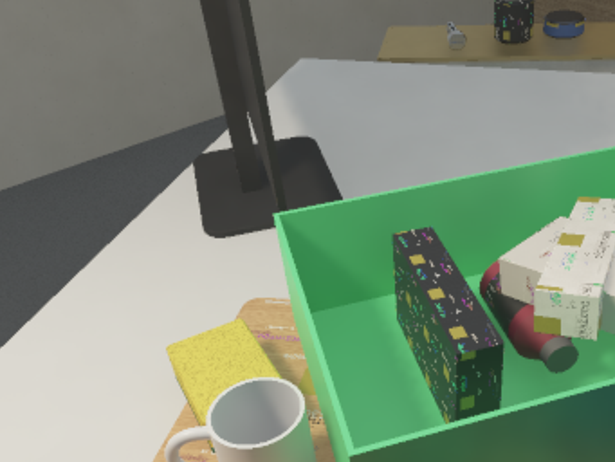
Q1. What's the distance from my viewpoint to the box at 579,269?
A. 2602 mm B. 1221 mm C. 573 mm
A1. C

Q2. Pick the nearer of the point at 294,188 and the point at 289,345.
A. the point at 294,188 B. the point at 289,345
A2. B

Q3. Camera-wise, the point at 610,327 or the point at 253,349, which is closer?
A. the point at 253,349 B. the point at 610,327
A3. B

